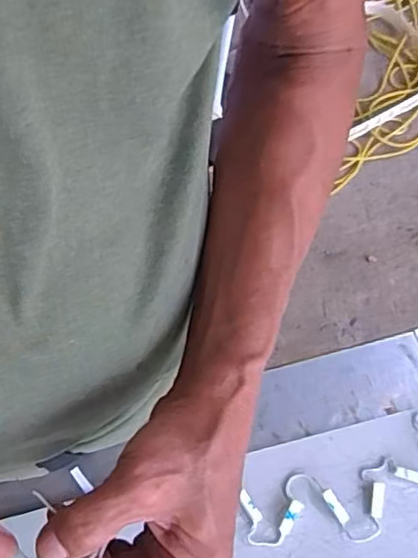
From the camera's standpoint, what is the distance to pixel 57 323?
26.4 centimetres

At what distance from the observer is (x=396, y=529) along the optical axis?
1.505 ft

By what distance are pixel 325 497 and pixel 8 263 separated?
1.069 ft

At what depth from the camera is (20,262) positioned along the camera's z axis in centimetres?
24.0

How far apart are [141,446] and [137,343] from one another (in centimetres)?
5.5

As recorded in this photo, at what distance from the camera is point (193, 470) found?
0.265 metres

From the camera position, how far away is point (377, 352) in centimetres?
52.3

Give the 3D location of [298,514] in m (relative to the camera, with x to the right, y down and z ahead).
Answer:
(0.066, 0.180, 0.449)

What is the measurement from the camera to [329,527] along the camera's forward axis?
1.483 feet

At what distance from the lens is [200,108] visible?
0.284 meters

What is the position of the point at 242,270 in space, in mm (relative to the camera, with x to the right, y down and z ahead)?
(16, -4, 322)

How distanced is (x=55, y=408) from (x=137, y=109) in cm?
15.2

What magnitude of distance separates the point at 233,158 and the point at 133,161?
0.316 ft

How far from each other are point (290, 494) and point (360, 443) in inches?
2.82

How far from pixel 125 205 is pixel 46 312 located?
63 millimetres

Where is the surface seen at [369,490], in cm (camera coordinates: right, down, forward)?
(12.0, 16.4, 46.5)

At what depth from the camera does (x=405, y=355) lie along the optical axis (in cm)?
52.2

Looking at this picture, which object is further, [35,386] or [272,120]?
[272,120]

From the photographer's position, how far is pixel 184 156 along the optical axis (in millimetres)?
287
